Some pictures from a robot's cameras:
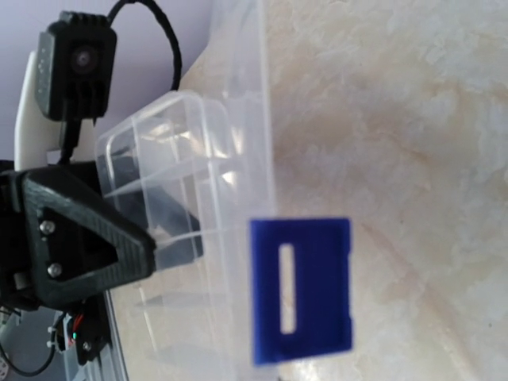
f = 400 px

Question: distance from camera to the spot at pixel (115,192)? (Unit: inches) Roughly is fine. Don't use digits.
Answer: Seven inches

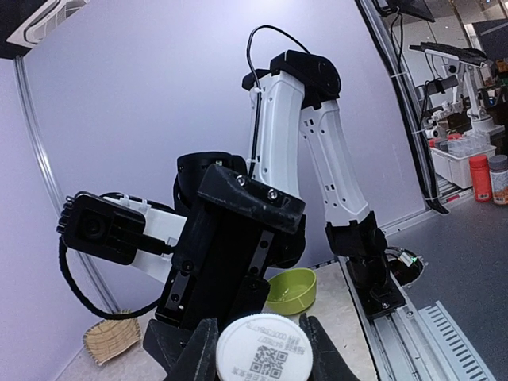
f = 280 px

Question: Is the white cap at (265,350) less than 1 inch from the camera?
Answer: No

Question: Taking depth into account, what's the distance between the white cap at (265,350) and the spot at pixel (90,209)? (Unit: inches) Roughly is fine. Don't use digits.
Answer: Five inches

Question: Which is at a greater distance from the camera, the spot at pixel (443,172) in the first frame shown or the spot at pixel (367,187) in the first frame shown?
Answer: The spot at pixel (367,187) in the first frame shown

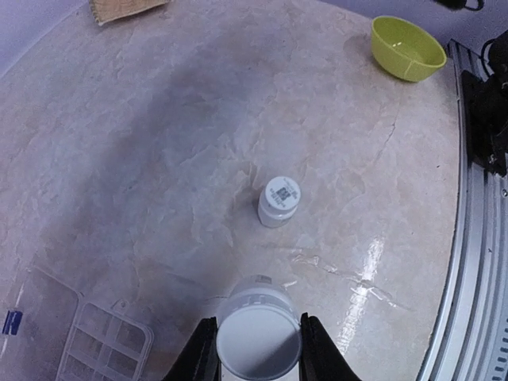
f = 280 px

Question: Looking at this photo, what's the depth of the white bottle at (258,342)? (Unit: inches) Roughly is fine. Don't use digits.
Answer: Three inches

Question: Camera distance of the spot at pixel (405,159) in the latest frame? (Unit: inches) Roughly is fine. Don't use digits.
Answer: Eleven inches

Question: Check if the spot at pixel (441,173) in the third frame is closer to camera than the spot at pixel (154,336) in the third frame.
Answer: No

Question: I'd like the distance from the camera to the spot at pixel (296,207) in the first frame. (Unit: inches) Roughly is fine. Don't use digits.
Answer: Thirteen inches

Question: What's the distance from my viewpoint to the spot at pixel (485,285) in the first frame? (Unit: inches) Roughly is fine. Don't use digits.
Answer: Eight inches

